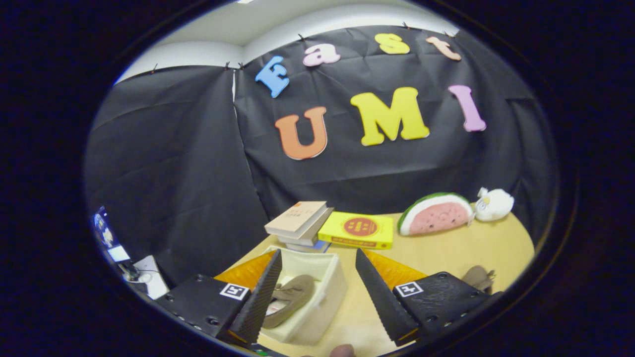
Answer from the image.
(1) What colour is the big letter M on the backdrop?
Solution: Yellow
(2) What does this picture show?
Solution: It is a fisheye view of a gripper over a table of everyday objects, in front of a dark curtain decorated with letters.
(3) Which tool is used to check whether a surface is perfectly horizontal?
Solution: A spirit level
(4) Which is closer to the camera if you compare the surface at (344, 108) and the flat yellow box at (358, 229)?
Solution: flat yellow box at (358, 229)
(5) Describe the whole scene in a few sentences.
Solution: A black two-fingered gripper reaches over a light wooden table with a pale bin holding a brown shoe. Behind the bin are some stacked books, a yellow box, a watermelon-slice cushion and a white soft-looking object. Colourful letters hang on a black cloth backdrop.
